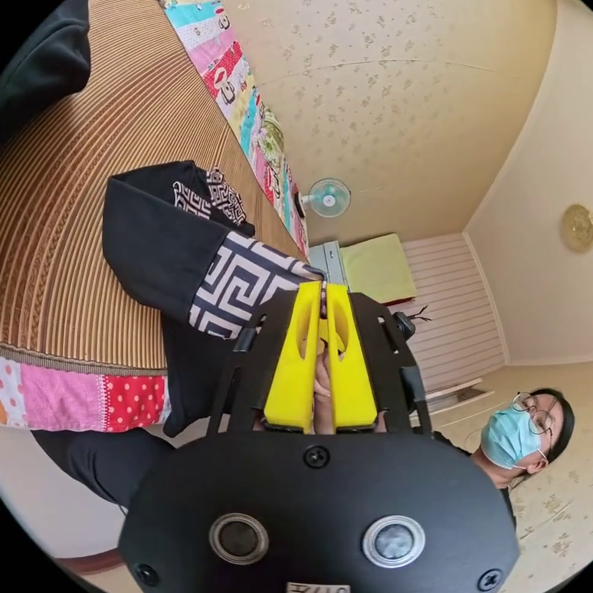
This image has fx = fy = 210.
<question>Distance of pixel (425, 284) from the lens?</question>
<answer>3.1 meters.</answer>
<question>is pixel (368, 267) nearer to camera compared to pixel (427, 155)</question>
<answer>No.</answer>
<question>Between pixel (452, 362) and pixel (368, 267), how far is it?</question>
<answer>2.0 meters.</answer>
<question>How far from the camera would you say pixel (452, 362) is?</question>
<answer>2.7 meters.</answer>
